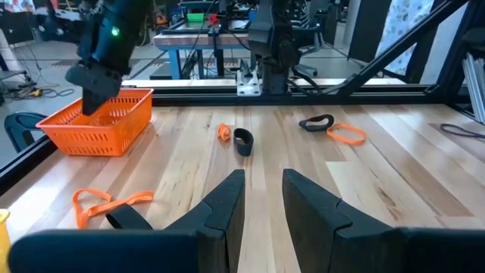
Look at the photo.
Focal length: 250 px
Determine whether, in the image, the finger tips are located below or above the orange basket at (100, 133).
below
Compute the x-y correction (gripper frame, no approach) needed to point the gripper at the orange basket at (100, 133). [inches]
8.2 inches to the left; 2.1 inches down
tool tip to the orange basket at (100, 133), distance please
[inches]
12.0 inches
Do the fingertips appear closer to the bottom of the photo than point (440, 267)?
no
